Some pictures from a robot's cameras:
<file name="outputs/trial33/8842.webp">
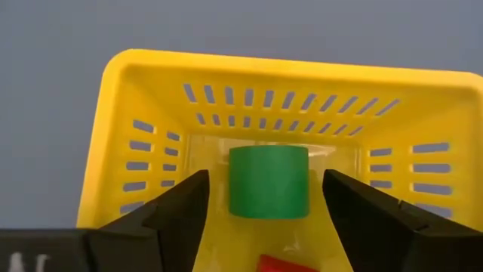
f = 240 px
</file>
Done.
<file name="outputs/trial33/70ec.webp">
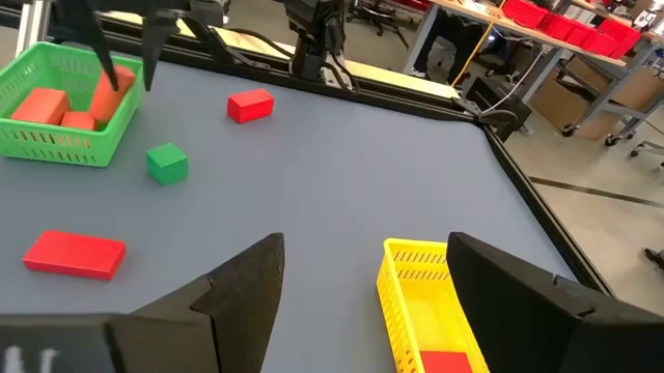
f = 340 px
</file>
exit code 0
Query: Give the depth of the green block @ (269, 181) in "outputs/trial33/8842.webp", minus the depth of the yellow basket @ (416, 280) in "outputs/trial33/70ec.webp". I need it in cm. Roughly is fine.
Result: -25 cm
